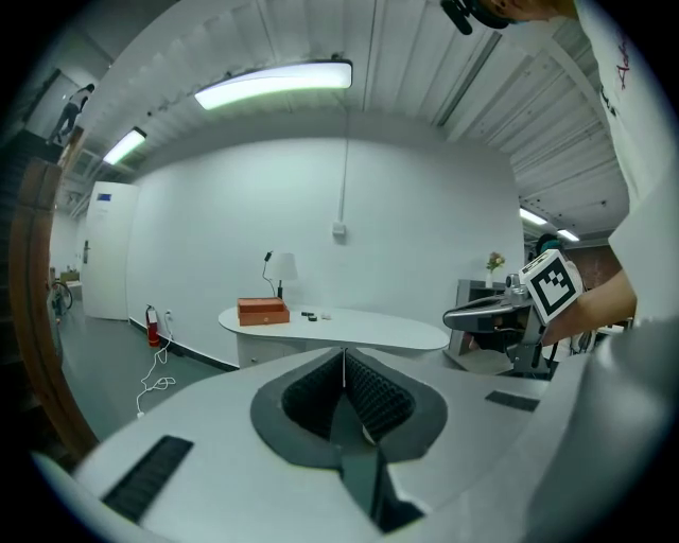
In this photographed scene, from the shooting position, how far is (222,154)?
121.5 cm

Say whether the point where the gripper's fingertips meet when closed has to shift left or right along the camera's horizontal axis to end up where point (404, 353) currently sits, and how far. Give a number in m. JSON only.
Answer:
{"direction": "right", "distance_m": 0.251}

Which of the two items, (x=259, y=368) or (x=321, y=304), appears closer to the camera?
(x=259, y=368)

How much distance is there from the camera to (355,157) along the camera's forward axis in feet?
3.903

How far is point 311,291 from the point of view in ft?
3.838

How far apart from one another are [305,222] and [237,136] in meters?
1.327

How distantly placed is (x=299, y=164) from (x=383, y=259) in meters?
1.050

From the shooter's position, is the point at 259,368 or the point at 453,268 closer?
the point at 259,368

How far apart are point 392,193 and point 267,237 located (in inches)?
41.07

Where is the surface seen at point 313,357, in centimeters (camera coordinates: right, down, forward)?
(-1.8, 5.6, 9.2)

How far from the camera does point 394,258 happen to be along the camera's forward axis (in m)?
1.167

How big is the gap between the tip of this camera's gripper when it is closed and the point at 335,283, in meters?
1.061

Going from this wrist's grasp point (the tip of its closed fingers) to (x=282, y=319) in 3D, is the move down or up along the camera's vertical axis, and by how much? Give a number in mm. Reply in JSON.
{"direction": "down", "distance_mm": 196}

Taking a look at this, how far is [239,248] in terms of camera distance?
3.900 feet

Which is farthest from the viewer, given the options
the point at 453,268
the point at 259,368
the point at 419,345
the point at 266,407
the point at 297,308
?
the point at 453,268

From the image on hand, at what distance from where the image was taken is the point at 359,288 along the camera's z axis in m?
1.164

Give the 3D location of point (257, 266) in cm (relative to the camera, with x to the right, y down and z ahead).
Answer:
(-66.5, -1.9, 118.2)

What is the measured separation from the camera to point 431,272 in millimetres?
1160

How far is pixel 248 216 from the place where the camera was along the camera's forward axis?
119.3 cm

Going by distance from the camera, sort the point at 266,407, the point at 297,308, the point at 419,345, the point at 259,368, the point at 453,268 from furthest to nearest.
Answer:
the point at 453,268 > the point at 297,308 > the point at 419,345 > the point at 259,368 > the point at 266,407

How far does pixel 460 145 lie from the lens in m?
1.180

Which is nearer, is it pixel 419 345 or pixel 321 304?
pixel 419 345

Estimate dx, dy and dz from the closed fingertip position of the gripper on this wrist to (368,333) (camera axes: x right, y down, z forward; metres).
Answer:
(0.117, 0.245, 0.594)

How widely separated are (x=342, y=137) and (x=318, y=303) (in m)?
1.450

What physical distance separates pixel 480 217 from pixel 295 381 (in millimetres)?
1775

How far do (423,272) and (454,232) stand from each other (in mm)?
451

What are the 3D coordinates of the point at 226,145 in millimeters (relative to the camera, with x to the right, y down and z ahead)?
(-1207, -1299, 1217)
